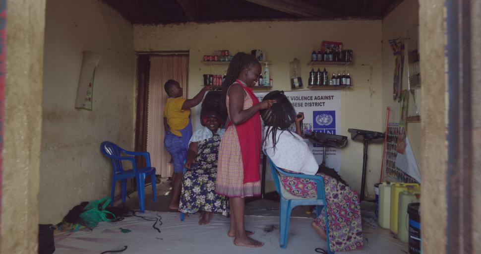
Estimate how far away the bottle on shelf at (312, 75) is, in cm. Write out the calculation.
Edges: (312, 67), (311, 86)
Real size ≈ 26.9 cm
Size in pixels = √((312 − 311)² + (86 − 67)²) = 19 px
Focal length ≈ 280 px
Depth = focal length × real size / size in pixels = 280 × 26.9 / 19 = 396.4 cm
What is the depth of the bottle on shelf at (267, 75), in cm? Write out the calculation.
Edges: (265, 61), (267, 86)
Real size ≈ 35.2 cm
Size in pixels = √((267 − 265)² + (86 − 61)²) = 25 px
Depth = focal length × real size / size in pixels = 280 × 35.2 / 25 = 394.2 cm
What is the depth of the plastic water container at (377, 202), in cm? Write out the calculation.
Edges: (379, 182), (376, 218)
Real size ≈ 38.0 cm
Size in pixels = √((379 − 376)² + (218 − 182)²) = 36 px
Depth = focal length × real size / size in pixels = 280 × 38.0 / 36 = 295.6 cm
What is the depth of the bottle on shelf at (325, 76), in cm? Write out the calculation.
Edges: (325, 68), (325, 85)
Real size ≈ 24.9 cm
Size in pixels = 85 − 68 = 17 px
Depth = focal length × real size / size in pixels = 280 × 24.9 / 17 = 410.1 cm
